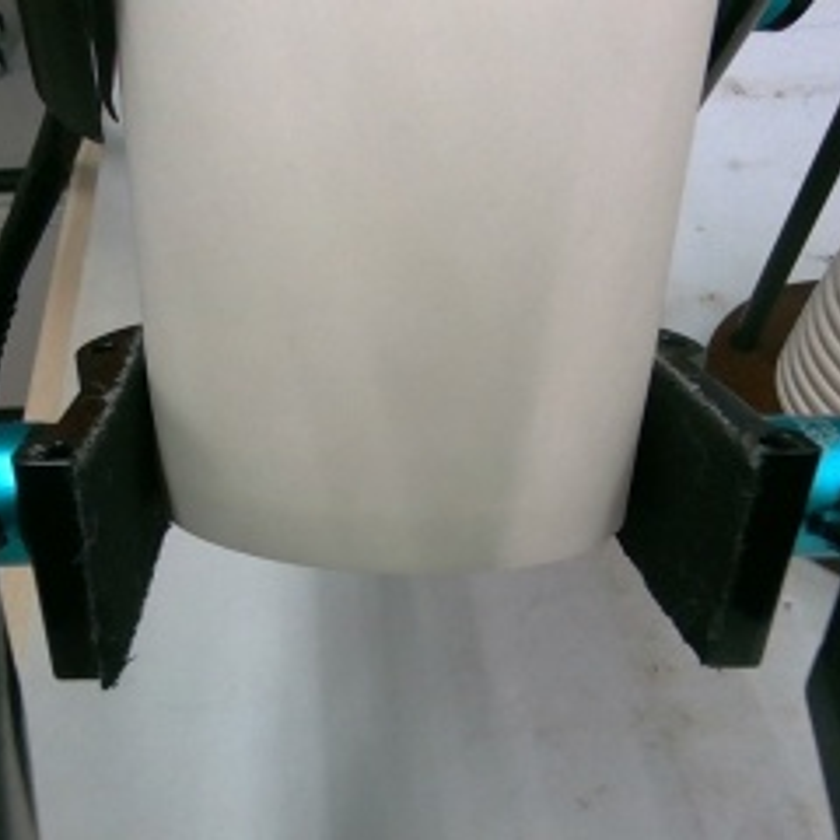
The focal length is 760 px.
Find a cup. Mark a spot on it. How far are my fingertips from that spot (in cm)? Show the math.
Where the fingertips would meet: pixel (381, 463), depth: about 11.2 cm
Cup: pixel (404, 264), depth: about 7.0 cm
Ahead = object depth - fingertip depth = 7.0 - 11.2 = -4.2 cm
Right of the fingertips: about -0.1 cm
Down from the fingertips: about -2.1 cm
Straight-line distance = sqrt(ahead^2 + right^2 + down^2) = sqrt((-4.2)^2 + (-0.1)^2 + (-2.1)^2) = 4.7 cm
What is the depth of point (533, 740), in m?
0.161
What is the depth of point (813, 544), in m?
0.079
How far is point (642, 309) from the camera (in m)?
0.080
